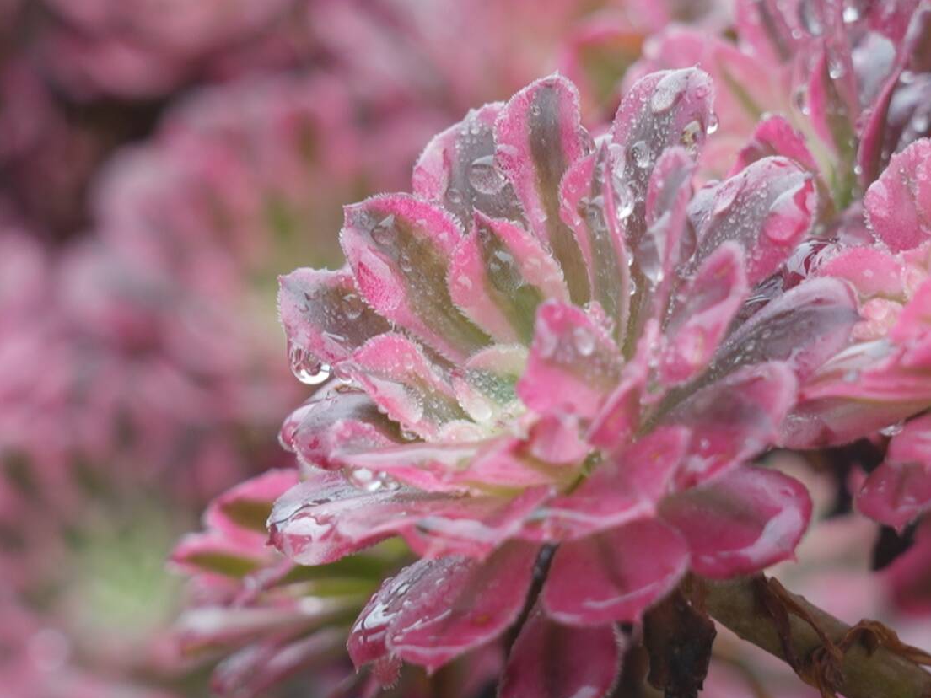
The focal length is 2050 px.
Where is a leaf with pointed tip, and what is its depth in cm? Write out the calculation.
Location: (542, 158)
Endpoints: (536, 80), (572, 281)
Span in pixels = √((572 - 536)² + (281 - 80)²) = 204 px
Physical span ≈ 4.1 cm
Distance = focal length × physical span / span in pixels = 2050 × 4.1 / 204 = 41.2 cm
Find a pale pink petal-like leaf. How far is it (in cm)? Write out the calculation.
Location: (600, 226)
Endpoints: (599, 140), (617, 335)
Span in pixels = √((617 - 599)² + (335 - 140)²) = 196 px
Physical span ≈ 3.8 cm
Distance = focal length × physical span / span in pixels = 2050 × 3.8 / 196 = 39.7 cm
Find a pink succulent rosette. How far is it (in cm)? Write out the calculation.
Location: (557, 386)
Endpoints: (421, 663), (702, 75)
Span in pixels = √((702 - 421)² + (663 - 75)²) = 652 px
Physical span ≈ 12.2 cm
Distance = focal length × physical span / span in pixels = 2050 × 12.2 / 652 = 38.4 cm
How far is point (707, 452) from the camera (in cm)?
36.1
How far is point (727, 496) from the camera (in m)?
0.376
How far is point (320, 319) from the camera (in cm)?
41.2
